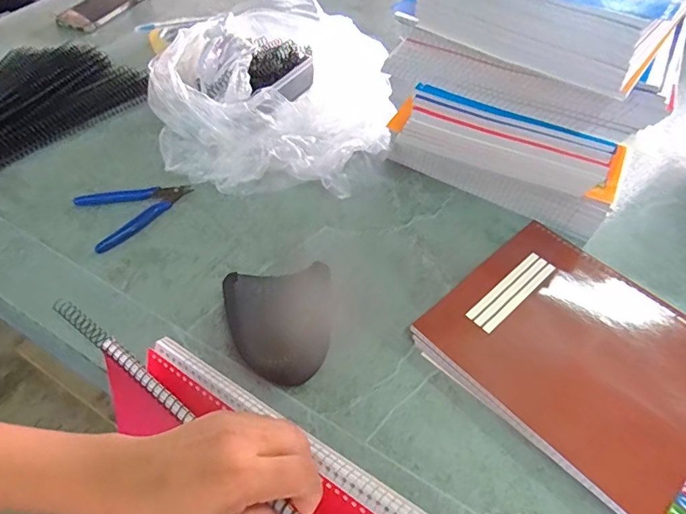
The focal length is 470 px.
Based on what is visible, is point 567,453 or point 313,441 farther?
point 567,453

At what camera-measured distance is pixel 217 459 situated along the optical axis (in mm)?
245

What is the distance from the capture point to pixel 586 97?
17.49 inches

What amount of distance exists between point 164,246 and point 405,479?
1.075ft

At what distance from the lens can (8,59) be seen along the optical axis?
0.70 metres

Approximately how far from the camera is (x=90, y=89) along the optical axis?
2.184 ft

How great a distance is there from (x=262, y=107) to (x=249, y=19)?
0.24 meters

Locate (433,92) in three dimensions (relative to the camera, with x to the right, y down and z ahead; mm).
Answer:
(96, -175, 503)

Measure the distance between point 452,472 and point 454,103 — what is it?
35.5cm

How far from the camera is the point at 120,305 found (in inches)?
18.02

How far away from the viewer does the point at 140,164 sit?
57.0cm

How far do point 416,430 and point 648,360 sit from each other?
0.21 m

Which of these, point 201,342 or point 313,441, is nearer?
point 313,441

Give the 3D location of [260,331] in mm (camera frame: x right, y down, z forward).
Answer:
(-73, 65, 415)

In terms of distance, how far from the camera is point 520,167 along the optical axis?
1.672 ft

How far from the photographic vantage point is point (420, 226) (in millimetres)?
534

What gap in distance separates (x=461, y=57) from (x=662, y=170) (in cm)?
33.0

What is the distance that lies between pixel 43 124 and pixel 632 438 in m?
0.74

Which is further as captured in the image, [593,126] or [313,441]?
[593,126]

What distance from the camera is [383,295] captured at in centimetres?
47.4

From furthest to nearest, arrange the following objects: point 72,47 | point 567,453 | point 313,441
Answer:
point 72,47 → point 567,453 → point 313,441

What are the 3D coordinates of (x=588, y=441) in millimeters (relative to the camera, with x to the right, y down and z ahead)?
(190, 143, 379)

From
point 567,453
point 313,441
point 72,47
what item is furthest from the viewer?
point 72,47
